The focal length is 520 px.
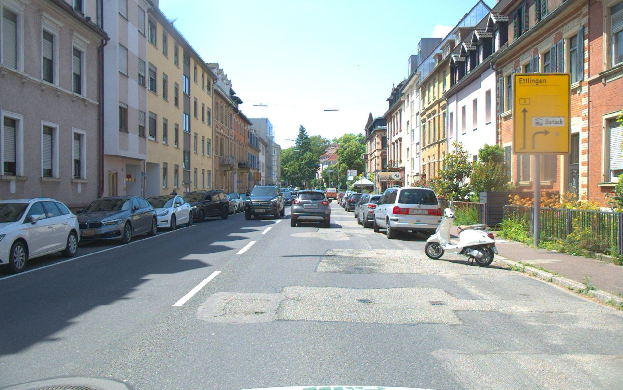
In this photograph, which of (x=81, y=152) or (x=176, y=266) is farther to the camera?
(x=81, y=152)

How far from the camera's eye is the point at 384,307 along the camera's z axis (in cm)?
719

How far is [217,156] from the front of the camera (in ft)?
171

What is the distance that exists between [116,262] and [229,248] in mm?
3364

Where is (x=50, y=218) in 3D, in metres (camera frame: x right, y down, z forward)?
(-6.30, 0.60, 12.42)

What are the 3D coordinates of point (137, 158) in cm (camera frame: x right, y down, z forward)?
(-936, -166, 2739)

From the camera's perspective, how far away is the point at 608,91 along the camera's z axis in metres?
16.2

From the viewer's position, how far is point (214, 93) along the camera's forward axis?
167 ft

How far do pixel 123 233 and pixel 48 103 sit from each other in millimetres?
6772

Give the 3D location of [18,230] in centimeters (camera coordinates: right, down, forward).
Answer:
(-605, 75, 1061)

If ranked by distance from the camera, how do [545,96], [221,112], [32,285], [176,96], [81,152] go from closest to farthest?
[32,285]
[545,96]
[81,152]
[176,96]
[221,112]

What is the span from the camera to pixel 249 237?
18.0 m

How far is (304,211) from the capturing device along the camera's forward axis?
22.1 meters

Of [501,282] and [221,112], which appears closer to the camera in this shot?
[501,282]

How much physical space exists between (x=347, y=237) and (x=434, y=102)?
2544 cm

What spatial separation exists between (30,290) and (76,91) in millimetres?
15592

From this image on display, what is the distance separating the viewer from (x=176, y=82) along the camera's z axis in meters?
37.2

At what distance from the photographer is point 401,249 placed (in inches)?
577

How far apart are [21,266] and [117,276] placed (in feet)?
7.21

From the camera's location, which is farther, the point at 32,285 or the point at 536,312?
the point at 32,285

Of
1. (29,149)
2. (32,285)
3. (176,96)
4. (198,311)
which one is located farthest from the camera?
(176,96)

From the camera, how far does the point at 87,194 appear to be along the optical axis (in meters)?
22.6

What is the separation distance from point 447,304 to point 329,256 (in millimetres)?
5647
